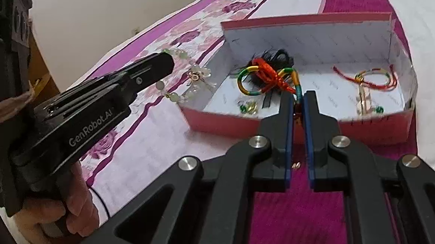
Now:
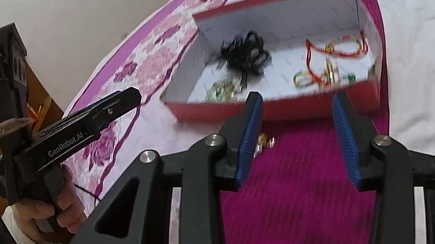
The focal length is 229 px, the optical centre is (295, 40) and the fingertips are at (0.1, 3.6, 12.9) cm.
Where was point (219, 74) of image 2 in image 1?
[240, 88]
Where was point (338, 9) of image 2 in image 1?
[371, 40]
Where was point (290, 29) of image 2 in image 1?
[320, 54]
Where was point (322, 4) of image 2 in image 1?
[357, 33]
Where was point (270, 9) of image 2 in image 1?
[305, 30]
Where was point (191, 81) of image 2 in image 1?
[209, 89]
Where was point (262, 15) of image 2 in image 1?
[294, 35]
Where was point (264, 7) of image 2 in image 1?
[300, 27]
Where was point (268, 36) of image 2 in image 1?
[297, 57]
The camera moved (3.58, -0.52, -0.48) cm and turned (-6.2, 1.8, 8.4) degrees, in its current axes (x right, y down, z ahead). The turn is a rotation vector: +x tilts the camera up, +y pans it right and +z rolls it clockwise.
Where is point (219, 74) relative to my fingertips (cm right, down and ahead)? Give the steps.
In image 1: (240, 88)
Lens distortion: too large to triangulate
Depth by eye ~ 34.8 cm
Right of the camera ~ -12.2 cm
Down from the camera ~ 5.4 cm
Offset = (right, down, depth) - fingertips = (-12.2, 5.4, 34.8) - (0.1, 3.6, 12.9) = (-12.3, 1.8, 21.9) cm
Between the fingers? no
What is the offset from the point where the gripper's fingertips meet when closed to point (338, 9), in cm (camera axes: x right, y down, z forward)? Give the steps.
In image 1: (371, 40)
Lens distortion: too large to triangulate
Depth by eye ~ 32.9 cm
Right of the camera = (x - centre x) * depth / focal length = (338 - 295) * 32.9 / 229 = 6.2 cm
Down from the camera = (y - centre y) * depth / focal length = (9 - 40) * 32.9 / 229 = -4.5 cm
Offset = (right, down, depth) - fingertips = (6.2, -4.5, 32.9) - (0.1, 3.6, 12.9) = (6.1, -8.1, 20.0) cm
Between the fingers? no
